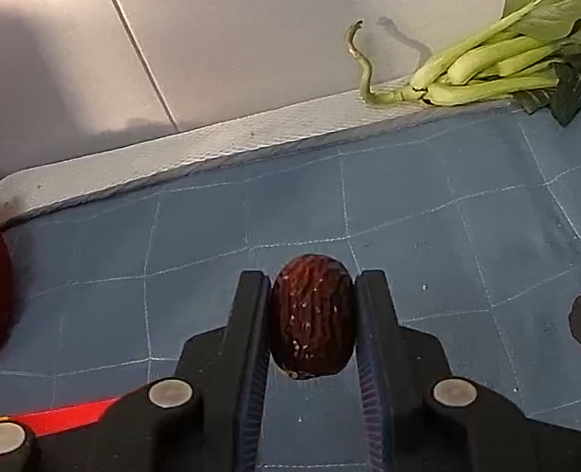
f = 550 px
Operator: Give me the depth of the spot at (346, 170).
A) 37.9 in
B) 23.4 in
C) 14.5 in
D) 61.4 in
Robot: C)
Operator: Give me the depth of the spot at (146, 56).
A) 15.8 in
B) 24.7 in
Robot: A)
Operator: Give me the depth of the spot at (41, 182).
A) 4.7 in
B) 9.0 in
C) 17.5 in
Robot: C)
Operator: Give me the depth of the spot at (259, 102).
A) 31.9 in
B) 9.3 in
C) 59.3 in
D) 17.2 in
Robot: D)
